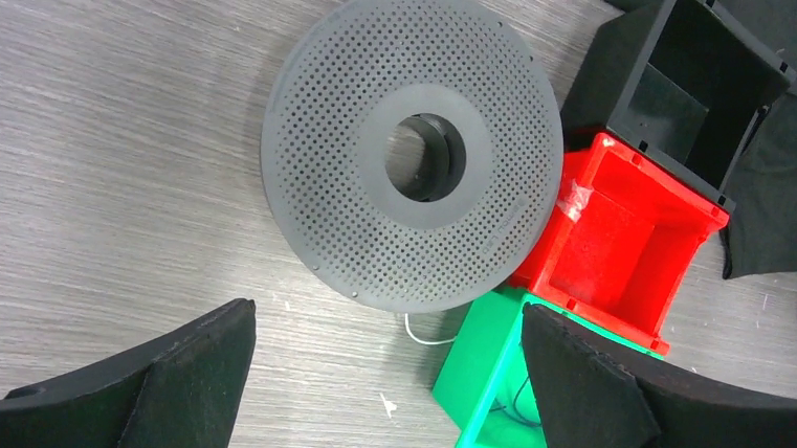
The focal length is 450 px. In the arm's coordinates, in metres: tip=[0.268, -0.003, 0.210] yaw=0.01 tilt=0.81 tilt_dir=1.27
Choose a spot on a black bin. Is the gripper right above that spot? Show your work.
Black bin: at (680, 83)
Spot straight below the gripper: (324, 260)
Offset right in the image ≈ 0.329 m
Offset up in the image ≈ 0.142 m
Image right, in the arm's axes = (cos(yaw), sin(yaw)) = (cos(0.01), sin(0.01)) = (1.000, 0.010)
Image up, in the arm's axes = (-sin(yaw), cos(yaw)) = (-0.010, 1.000)
Move = offset right * image right + offset up * image up = 0.329 * (1.000, 0.010) + 0.142 * (-0.010, 1.000) = (0.328, 0.145) m
Goal = tip + move = (0.268, -0.003) + (0.328, 0.145) = (0.596, 0.142) m
Distance to move = sqrt(0.328^2 + 0.145^2) = 0.359 m
Lined up (within 0.02 m)? 0.359 >= 0.02, so no
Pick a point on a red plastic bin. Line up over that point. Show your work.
Red plastic bin: at (605, 264)
Spot straight below the gripper: (324, 260)
Offset right in the image ≈ 0.269 m
Offset up in the image ≈ -0.022 m
Image right, in the arm's axes = (cos(yaw), sin(yaw)) = (cos(0.01), sin(0.01)) = (1.000, 0.010)
Image up, in the arm's axes = (-sin(yaw), cos(yaw)) = (-0.010, 1.000)
Move = offset right * image right + offset up * image up = 0.269 * (1.000, 0.010) + (-0.022) * (-0.010, 1.000) = (0.269, -0.019) m
Goal = tip + move = (0.268, -0.003) + (0.269, -0.019) = (0.537, -0.022) m
Distance to move = sqrt(0.269^2 + (-0.019)^2) = 0.270 m
Lined up before the move (within 0.02 m)? 0.270 >= 0.02, so no
